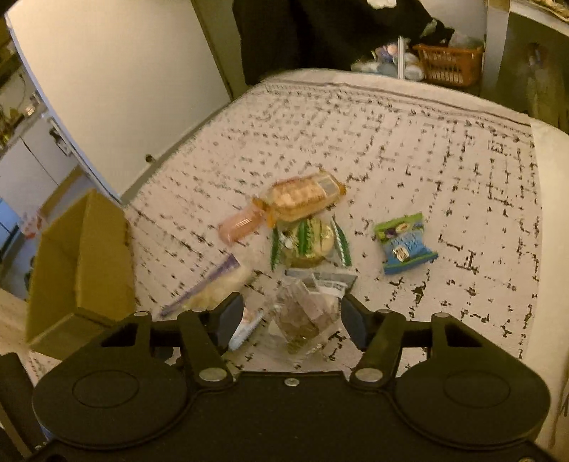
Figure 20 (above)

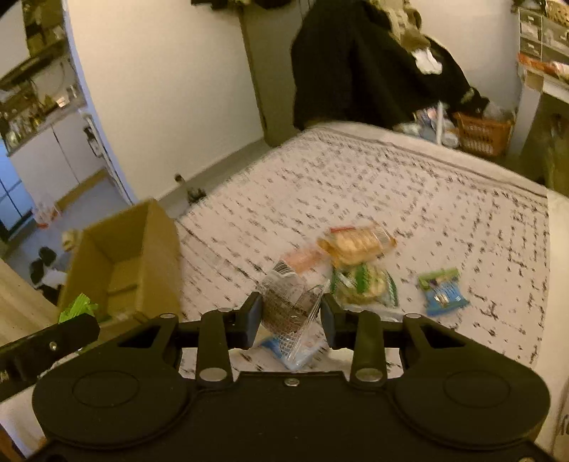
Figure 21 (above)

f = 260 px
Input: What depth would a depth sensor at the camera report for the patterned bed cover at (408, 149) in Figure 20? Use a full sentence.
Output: The z-distance from the camera to the patterned bed cover at (408, 149) in Figure 20 is 31.9 centimeters.
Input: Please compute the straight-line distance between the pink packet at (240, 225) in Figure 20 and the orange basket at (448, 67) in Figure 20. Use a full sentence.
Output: Measured in 3D, the distance from the pink packet at (240, 225) in Figure 20 to the orange basket at (448, 67) in Figure 20 is 50.6 centimeters.
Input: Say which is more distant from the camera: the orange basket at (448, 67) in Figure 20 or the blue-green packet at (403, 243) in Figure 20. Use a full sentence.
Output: Of the two, the orange basket at (448, 67) in Figure 20 and the blue-green packet at (403, 243) in Figure 20, the farther is the orange basket.
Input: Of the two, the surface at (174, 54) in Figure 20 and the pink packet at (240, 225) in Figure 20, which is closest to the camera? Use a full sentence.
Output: Of the two, the surface at (174, 54) in Figure 20 and the pink packet at (240, 225) in Figure 20, the one nearest the camera is the pink packet at (240, 225) in Figure 20.
